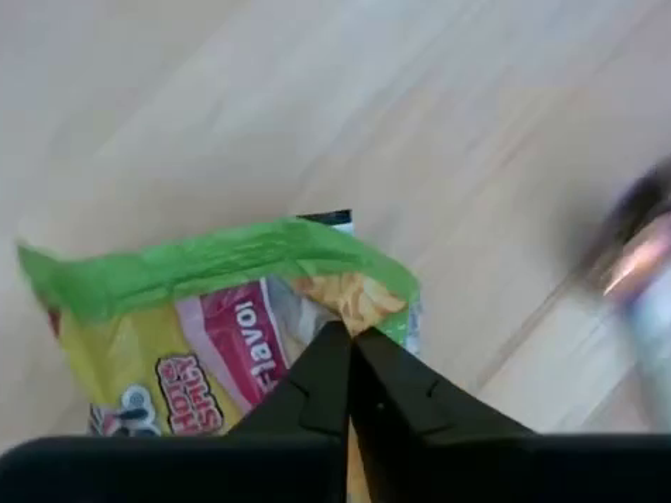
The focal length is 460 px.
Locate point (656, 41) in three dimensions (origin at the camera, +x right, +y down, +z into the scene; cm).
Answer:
(11.8, -7.7, 17.7)

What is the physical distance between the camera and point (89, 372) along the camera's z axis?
0.385 ft

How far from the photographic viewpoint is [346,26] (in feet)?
0.468

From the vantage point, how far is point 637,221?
18.3 cm

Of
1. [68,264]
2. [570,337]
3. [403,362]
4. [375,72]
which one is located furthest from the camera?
[570,337]

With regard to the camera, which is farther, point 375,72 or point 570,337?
point 570,337

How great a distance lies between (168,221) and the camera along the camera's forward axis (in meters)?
0.132

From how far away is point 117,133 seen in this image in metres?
0.126

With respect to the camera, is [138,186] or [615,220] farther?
[615,220]

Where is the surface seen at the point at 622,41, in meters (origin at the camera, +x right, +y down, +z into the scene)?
(0.103, -0.076, 0.173)

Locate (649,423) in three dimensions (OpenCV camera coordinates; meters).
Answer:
(0.127, 0.070, 0.193)

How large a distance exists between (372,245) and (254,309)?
0.049m

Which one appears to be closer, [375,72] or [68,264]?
[68,264]

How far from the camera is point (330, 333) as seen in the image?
0.097 metres

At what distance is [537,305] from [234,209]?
0.377 feet

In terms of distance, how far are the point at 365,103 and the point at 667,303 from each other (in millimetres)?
146

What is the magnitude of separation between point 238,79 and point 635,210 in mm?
154

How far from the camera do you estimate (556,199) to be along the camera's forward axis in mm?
171

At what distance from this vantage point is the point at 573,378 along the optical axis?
18.0 centimetres

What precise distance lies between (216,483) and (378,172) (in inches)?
4.93

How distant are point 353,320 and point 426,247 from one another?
0.196 feet

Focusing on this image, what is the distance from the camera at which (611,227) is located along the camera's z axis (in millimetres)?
179

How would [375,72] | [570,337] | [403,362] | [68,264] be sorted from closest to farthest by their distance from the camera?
[403,362]
[68,264]
[375,72]
[570,337]
